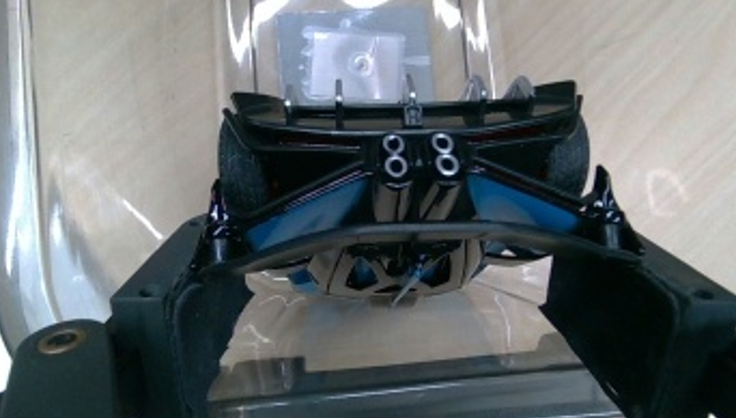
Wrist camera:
**Question:** Estimate the real-world distance between pixel (646, 61) and pixel (674, 149).
A) 7 cm
B) 5 cm
C) 10 cm
D) 3 cm
**Answer:** B

**Question:** please estimate depth for pixel (689, 227)
A) 23 cm
B) 92 cm
C) 46 cm
**Answer:** A

**Question:** Which is nearer to us in this shot, pixel (321, 162) or pixel (646, 61)?
A) pixel (646, 61)
B) pixel (321, 162)
**Answer:** B

**Question:** Relative to the camera, is pixel (125, 313) nearer than pixel (246, 80)?
A) Yes
B) No
**Answer:** A

**Question:** what is distance of pixel (674, 149) to the camera
A) 191 cm
B) 23 cm
C) 94 cm
D) 47 cm
**Answer:** B

**Question:** Estimate, in the real 3D scene, the distance from pixel (689, 227) to pixel (321, 162).
A) 22 cm
B) 11 cm
C) 6 cm
D) 42 cm
**Answer:** A

**Question:** Compute the norm of the vector from pixel (246, 80) to pixel (125, 313).
A) 17 cm
B) 65 cm
C) 33 cm
D) 128 cm
**Answer:** A

